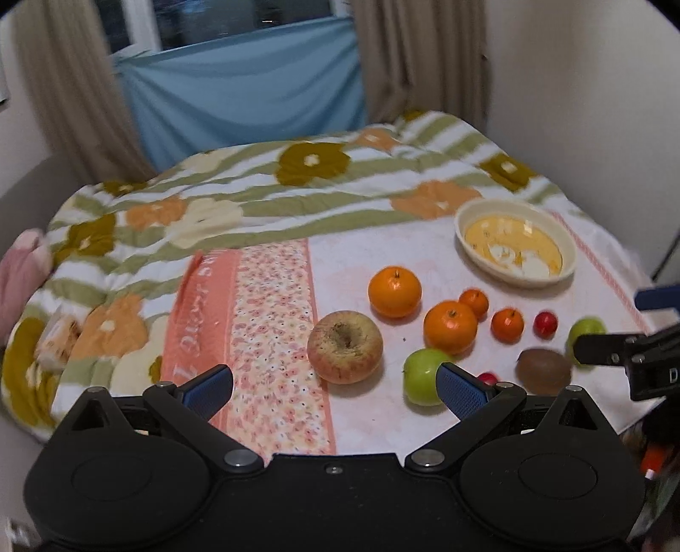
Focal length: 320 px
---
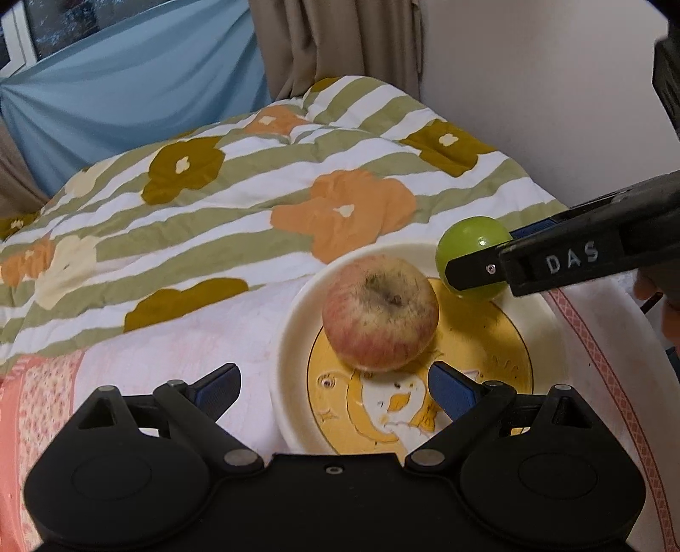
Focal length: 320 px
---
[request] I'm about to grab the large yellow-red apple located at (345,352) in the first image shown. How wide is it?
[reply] 7.0 cm
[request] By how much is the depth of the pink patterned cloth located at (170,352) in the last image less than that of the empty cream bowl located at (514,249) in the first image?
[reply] 17.9 cm
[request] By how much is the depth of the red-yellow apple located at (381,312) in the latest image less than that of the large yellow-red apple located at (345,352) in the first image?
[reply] 11.0 cm
